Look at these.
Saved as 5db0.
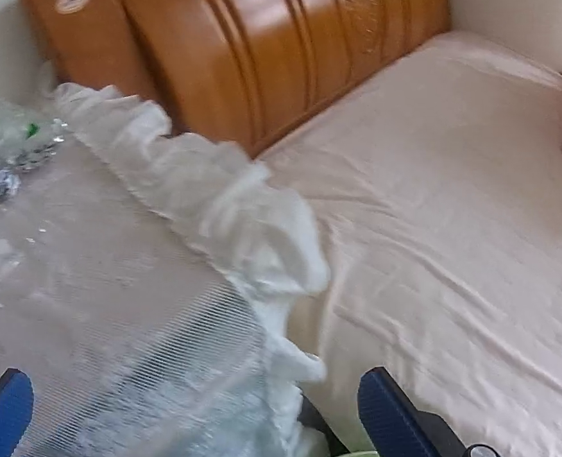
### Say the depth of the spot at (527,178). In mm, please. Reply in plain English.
The camera sees the spot at (527,178) at a depth of 821 millimetres.

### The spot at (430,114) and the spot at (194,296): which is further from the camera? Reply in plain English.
Between the spot at (430,114) and the spot at (194,296), the object deeper in the scene is the spot at (430,114).

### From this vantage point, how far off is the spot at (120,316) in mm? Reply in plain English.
From where the picture was taken, the spot at (120,316) is about 277 millimetres away.

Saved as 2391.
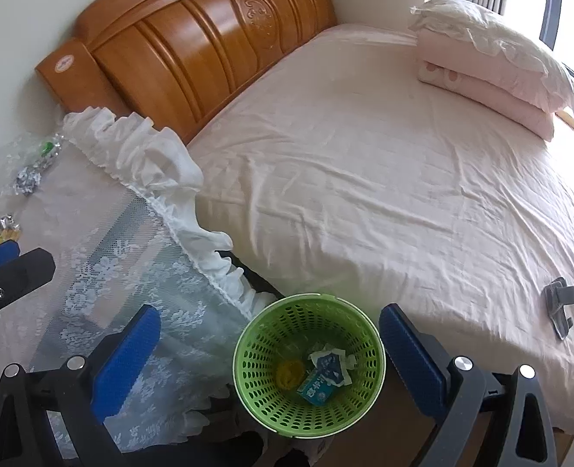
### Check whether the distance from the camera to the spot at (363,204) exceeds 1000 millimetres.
no

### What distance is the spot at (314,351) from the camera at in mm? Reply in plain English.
The range from the camera to the spot at (314,351) is 628 millimetres.

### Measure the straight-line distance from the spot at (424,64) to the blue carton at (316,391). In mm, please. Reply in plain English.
The actual distance between the spot at (424,64) and the blue carton at (316,391) is close to 1143 millimetres.

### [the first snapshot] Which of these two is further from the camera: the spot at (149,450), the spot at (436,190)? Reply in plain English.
Between the spot at (149,450) and the spot at (436,190), the greater distance from the camera belongs to the spot at (436,190).

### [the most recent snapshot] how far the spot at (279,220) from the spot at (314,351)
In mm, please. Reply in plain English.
The distance from the spot at (279,220) to the spot at (314,351) is 342 millimetres.

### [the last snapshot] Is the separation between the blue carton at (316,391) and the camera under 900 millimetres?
yes

